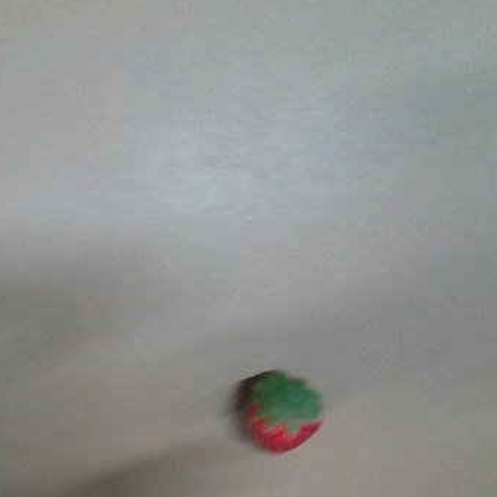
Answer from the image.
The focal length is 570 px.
The strawberry near 283,408 lies at roughly 23 cm from the camera.
For the strawberry near 283,408, the width is 3 cm.
